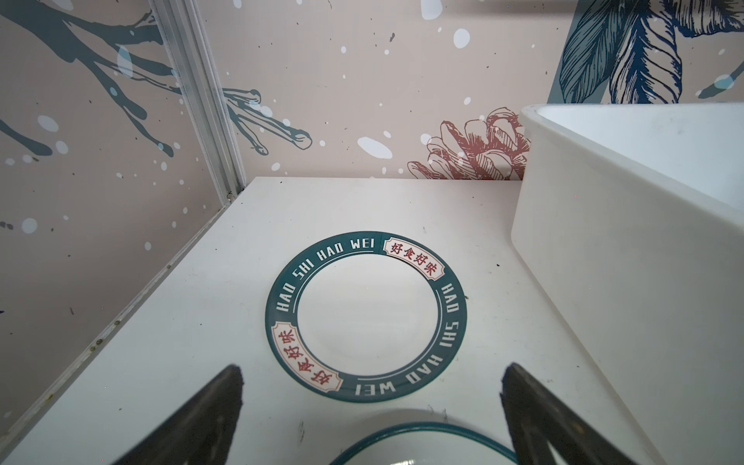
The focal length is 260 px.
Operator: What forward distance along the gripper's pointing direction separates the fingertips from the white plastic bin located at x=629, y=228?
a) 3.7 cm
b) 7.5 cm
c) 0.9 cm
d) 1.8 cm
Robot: b) 7.5 cm
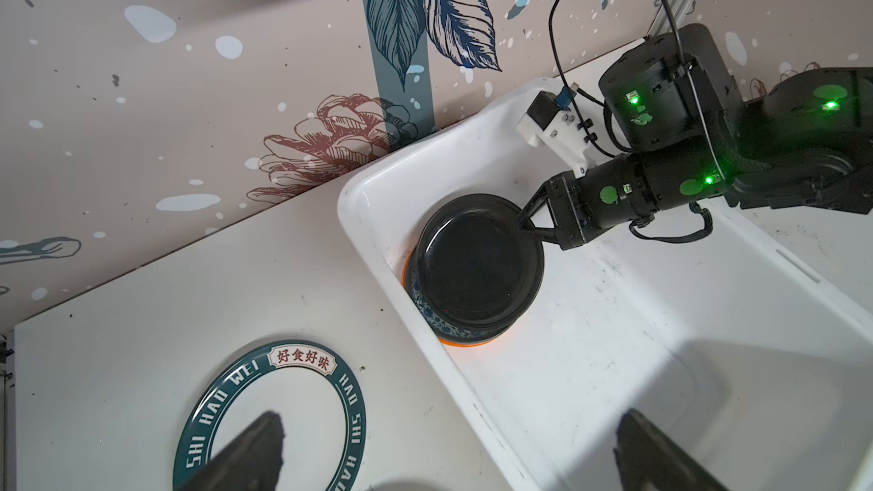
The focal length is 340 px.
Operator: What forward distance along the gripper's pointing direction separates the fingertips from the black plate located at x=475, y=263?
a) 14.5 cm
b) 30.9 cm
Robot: b) 30.9 cm
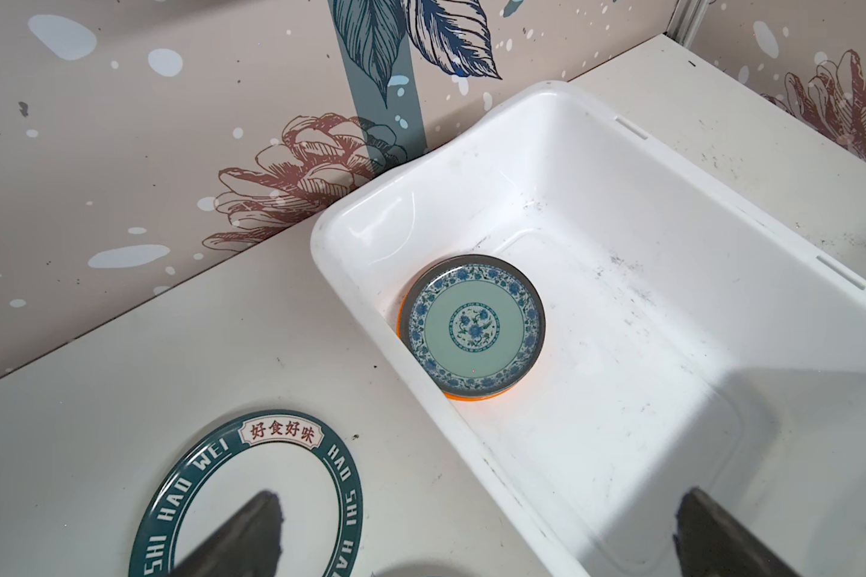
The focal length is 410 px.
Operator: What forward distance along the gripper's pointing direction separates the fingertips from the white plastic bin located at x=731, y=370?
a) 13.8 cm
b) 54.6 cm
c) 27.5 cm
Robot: c) 27.5 cm
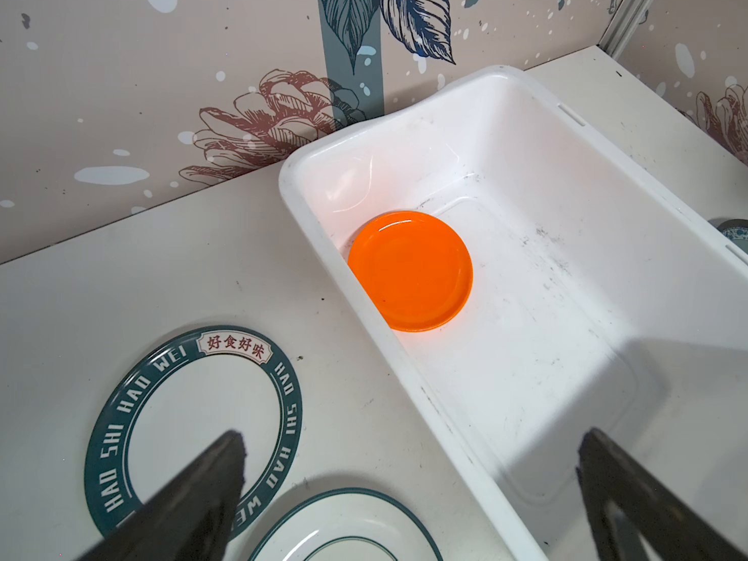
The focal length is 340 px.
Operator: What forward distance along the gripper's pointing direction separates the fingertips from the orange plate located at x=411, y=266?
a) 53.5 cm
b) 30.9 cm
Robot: b) 30.9 cm
